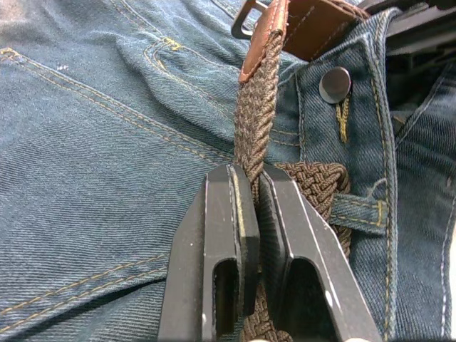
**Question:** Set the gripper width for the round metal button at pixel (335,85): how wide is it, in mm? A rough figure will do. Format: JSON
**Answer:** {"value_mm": 16}

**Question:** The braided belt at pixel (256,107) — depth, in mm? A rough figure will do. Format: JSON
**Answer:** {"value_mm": 91}

